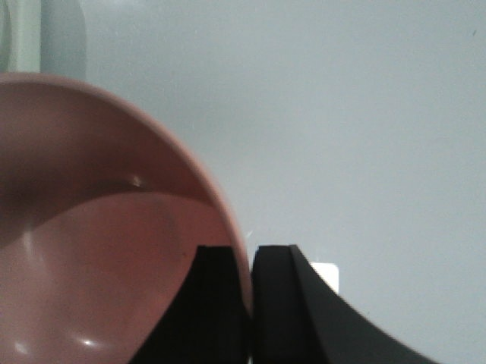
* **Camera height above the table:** 12 inches
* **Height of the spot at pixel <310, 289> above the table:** 9 inches
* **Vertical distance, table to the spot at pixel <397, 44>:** 0 inches
